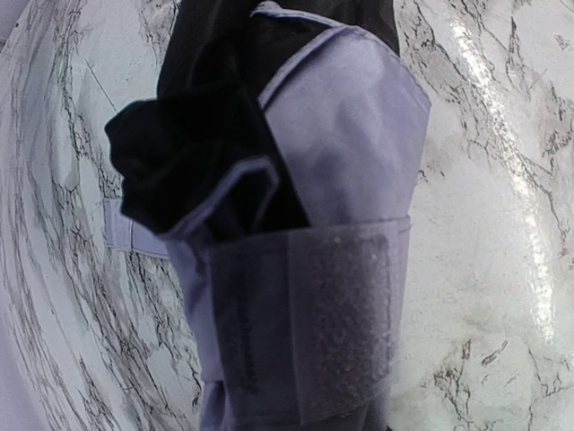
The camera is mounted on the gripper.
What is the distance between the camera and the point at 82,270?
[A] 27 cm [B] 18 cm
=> [B] 18 cm
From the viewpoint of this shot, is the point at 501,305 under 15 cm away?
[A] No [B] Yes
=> [B] Yes
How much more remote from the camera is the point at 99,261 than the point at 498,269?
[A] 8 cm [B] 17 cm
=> [A] 8 cm
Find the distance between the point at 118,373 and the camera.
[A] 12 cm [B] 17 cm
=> [B] 17 cm
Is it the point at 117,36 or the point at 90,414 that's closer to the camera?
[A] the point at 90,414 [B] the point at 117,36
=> [B] the point at 117,36
